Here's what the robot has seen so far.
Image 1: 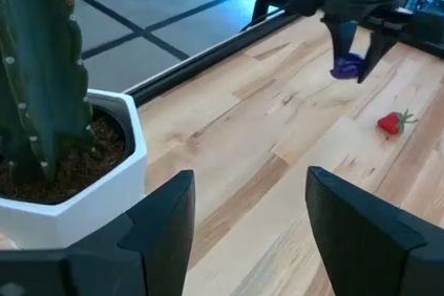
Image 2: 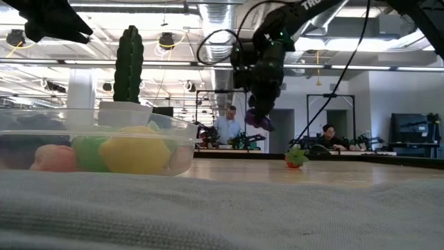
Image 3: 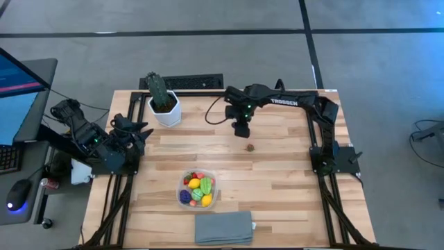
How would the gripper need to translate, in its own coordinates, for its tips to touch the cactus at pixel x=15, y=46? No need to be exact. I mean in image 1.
115 millimetres left / 33 millimetres up / 81 millimetres forward.
